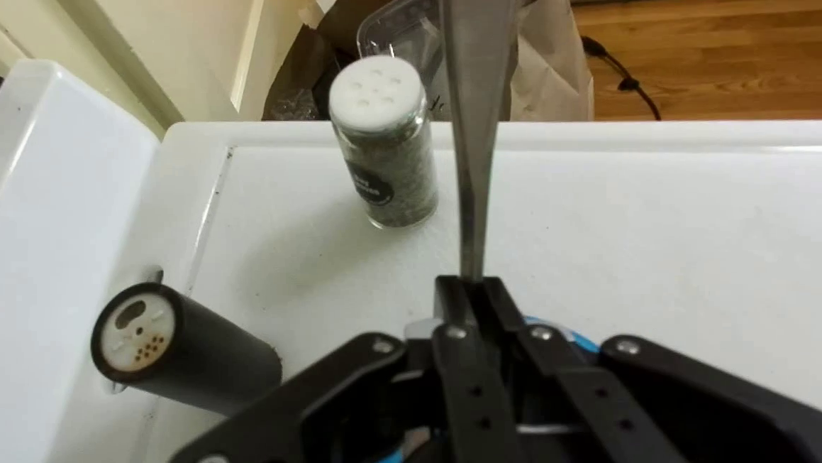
1. For a two-finger grasp, how wide is the white-capped jar at (403, 180)? Measure in meters. Leave out the unit.
0.042
